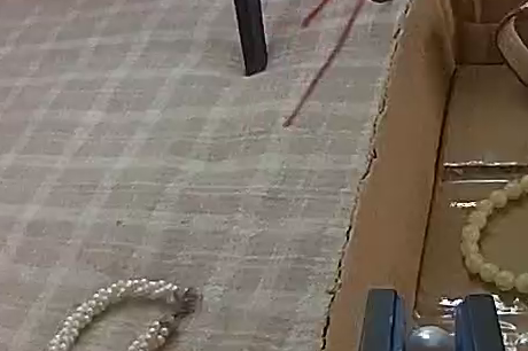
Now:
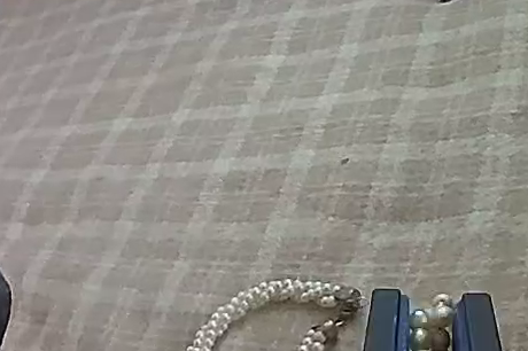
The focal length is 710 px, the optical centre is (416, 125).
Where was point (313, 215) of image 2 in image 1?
[86, 268]
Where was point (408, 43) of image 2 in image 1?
[201, 114]
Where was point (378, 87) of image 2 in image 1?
[164, 155]
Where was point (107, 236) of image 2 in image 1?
out of view
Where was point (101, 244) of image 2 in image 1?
out of view
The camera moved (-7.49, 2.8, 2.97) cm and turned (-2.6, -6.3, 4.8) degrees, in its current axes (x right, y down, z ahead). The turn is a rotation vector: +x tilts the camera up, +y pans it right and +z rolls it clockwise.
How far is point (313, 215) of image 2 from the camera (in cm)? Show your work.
Same point in image 1: (86, 268)
Lens distortion: too large to triangulate
Depth by eye ≈ 30.2 cm
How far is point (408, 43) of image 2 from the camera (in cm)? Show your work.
Same point in image 1: (201, 114)
Lens distortion: too large to triangulate
Depth by eye ≈ 36.8 cm
